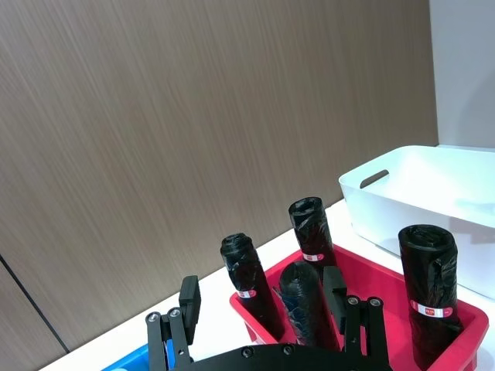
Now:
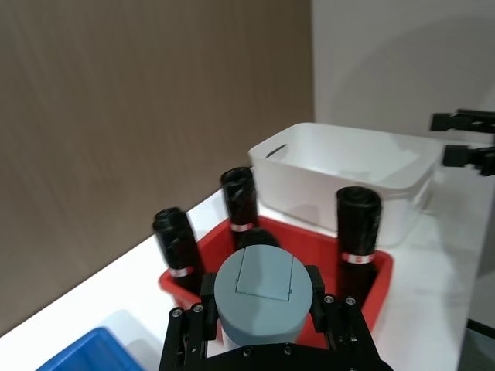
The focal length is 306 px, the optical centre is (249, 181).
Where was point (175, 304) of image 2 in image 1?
[249, 324]
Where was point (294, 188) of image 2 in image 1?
[384, 219]
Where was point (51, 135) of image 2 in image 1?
[162, 167]
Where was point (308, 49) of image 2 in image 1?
[424, 63]
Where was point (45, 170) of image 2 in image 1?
[157, 194]
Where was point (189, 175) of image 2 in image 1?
[283, 200]
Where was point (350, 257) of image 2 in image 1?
[420, 307]
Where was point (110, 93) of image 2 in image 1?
[209, 129]
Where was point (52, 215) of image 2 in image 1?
[162, 230]
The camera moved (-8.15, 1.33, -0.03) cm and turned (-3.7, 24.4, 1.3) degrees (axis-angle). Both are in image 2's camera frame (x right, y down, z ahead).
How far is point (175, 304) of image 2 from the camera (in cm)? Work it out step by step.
In image 1: (249, 324)
Lens distortion: small
Without the rotation = (249, 324) rotated by (3.7, -24.4, -1.3) degrees = (116, 314)
Parallax in x = 116 - 175 = -59 px
Pixels from centre = 116 - 249 = -133 px
Depth = (focal length × move right - pixels from centre × move ahead) / parallax = (306 × (-8.15) - (-133) × (-0.03)) / (-59) = (-2493.9 - 3.99) / (-59) = -2497.89 / (-59) = 42.3 cm
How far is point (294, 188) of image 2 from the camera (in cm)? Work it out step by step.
In image 1: (384, 219)
Lens distortion: small
Without the rotation = (384, 219) rotated by (3.7, -24.4, -1.3) degrees = (246, 195)
Parallax in x = 246 - 294 = -48 px
Pixels from centre = 246 - 249 = -3 px
Depth = (focal length × move right - pixels from centre × move ahead) / parallax = (306 × (-8.15) - (-3) × (-0.03)) / (-48) = (-2493.9 - 0.09) / (-48) = -2493.99 / (-48) = 52.0 cm
